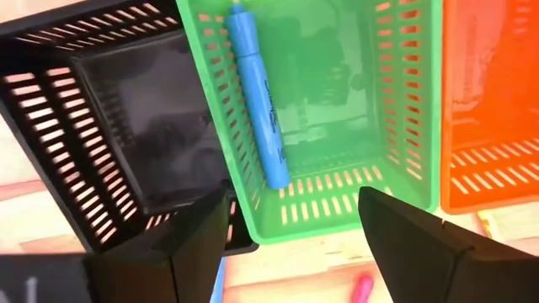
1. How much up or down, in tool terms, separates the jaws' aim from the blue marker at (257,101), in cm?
2.7 cm up.
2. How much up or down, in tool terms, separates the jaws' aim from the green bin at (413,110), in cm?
2.6 cm up.
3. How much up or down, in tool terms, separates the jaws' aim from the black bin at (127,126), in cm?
0.7 cm up.
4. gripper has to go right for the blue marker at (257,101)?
No.
